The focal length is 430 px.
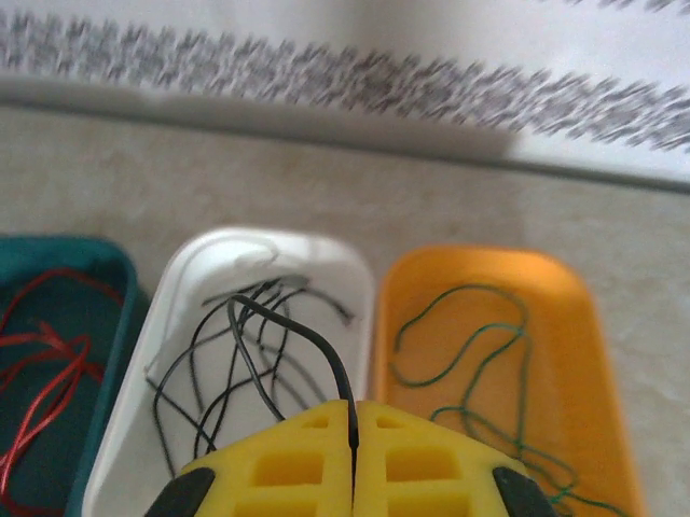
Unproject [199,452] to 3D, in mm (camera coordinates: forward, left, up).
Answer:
(323, 112, -146)

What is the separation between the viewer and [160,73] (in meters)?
0.45

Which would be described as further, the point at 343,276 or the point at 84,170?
the point at 84,170

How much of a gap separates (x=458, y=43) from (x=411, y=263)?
0.20 metres

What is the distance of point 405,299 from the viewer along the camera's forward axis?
1.219 feet

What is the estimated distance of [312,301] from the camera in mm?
381

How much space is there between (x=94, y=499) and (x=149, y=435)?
0.200 ft

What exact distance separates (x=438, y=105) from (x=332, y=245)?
0.20 meters

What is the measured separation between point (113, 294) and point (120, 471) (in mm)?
159

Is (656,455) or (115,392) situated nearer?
(115,392)

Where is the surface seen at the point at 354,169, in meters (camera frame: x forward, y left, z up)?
(0.460, -0.010, 0.101)

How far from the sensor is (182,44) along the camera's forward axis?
16.46 inches

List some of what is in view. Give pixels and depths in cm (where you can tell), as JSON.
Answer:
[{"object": "orange tray", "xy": [561, 355], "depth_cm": 34.3}, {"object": "black strand", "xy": [283, 315]}, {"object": "green cable", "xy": [464, 288]}]

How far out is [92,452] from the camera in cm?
26.6

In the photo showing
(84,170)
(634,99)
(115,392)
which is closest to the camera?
(115,392)

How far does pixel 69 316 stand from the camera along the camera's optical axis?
375mm

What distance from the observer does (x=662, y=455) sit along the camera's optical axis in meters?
0.33

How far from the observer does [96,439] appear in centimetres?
26.9
